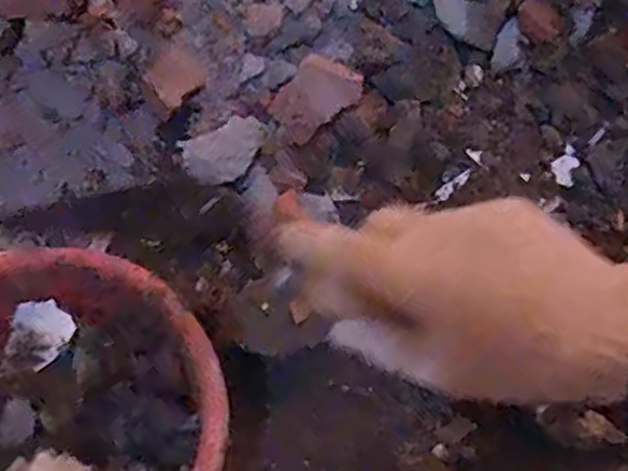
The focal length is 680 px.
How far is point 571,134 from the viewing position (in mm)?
600

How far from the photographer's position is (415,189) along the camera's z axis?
0.588 m

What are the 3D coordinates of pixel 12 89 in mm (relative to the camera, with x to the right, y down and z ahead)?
(-245, -118, 560)

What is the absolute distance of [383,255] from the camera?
331 millimetres

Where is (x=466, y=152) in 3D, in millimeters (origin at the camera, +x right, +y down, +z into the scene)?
(130, -71, 576)

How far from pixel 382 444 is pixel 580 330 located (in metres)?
0.279

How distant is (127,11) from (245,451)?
0.373 metres

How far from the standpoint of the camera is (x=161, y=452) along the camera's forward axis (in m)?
0.428

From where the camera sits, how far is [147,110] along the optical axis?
591mm

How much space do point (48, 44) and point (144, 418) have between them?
1.022 ft

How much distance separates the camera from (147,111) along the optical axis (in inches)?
23.26

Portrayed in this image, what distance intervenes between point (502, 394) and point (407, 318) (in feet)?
0.186

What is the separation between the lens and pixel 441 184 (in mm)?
574

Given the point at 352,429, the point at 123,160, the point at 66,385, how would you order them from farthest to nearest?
the point at 123,160, the point at 352,429, the point at 66,385

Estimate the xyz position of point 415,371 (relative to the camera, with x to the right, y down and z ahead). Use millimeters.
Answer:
(50, 67, 336)

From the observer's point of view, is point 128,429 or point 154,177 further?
point 154,177

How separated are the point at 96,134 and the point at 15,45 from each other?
93 millimetres

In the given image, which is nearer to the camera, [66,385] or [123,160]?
[66,385]

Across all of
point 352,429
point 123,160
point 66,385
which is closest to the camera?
point 66,385

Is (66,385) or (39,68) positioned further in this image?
(39,68)

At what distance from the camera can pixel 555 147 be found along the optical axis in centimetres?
59.9

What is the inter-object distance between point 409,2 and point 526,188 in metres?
0.194

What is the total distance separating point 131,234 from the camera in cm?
63.5
